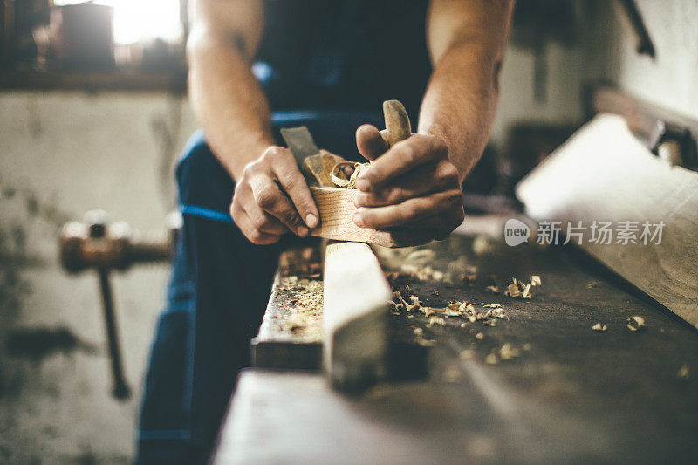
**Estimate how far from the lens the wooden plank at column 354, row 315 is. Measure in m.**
0.574

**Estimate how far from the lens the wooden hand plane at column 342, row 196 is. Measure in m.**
0.737

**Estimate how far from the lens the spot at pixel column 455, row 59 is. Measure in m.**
0.943

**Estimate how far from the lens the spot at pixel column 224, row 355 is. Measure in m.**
0.932

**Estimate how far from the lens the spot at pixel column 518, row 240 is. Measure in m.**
1.008

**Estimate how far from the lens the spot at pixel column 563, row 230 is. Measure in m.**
1.000

